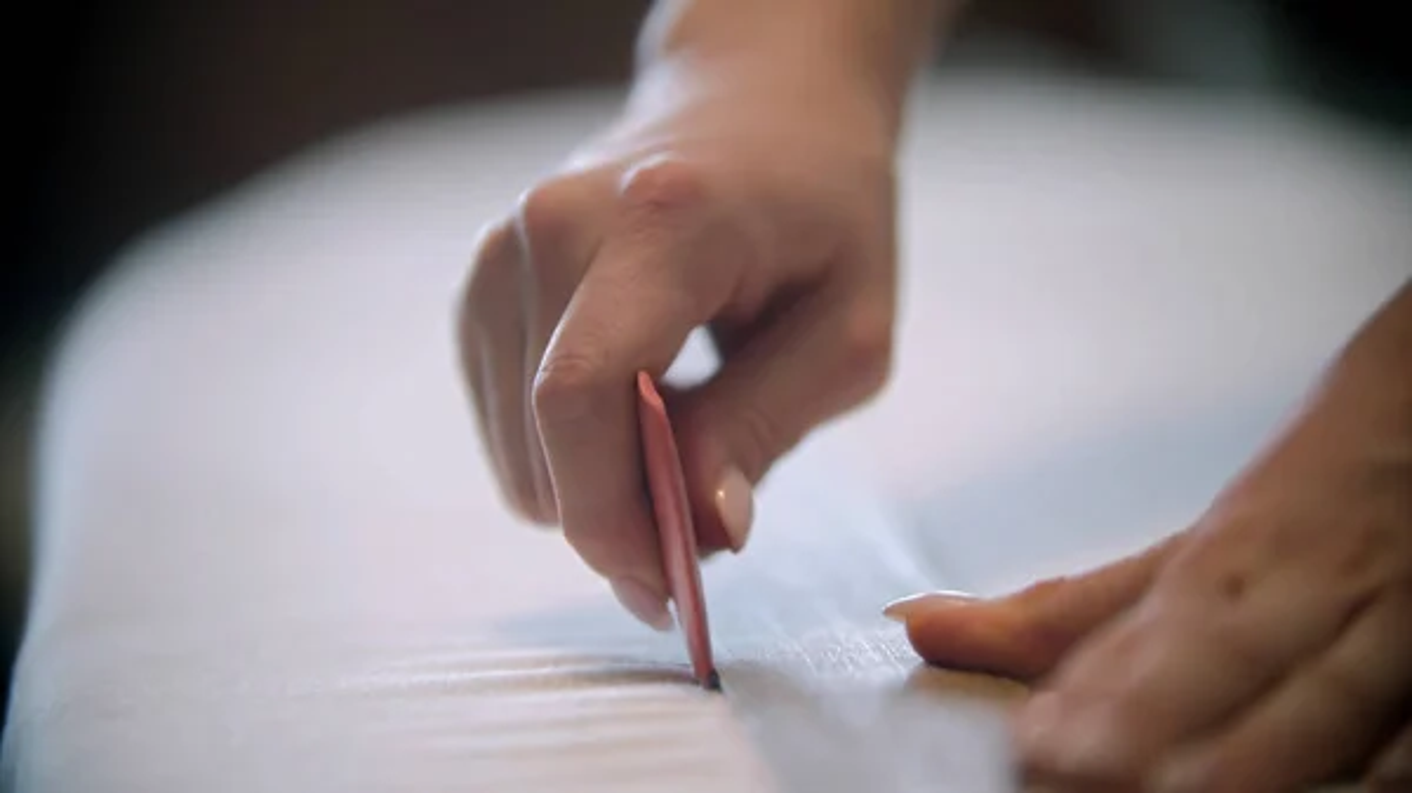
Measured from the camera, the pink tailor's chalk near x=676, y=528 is 14in away.
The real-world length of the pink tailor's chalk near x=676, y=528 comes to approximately 2in.
